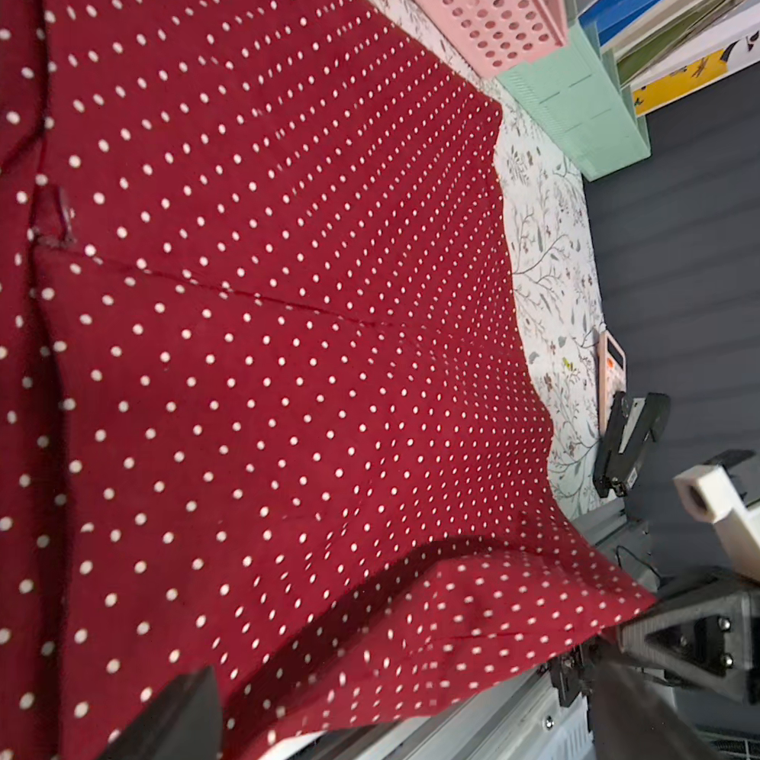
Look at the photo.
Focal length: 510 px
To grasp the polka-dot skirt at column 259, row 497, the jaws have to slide left.
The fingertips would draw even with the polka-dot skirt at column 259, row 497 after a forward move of 11.1 cm.
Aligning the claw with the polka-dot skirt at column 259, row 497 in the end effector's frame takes 5.7 cm left and 3.9 cm down.
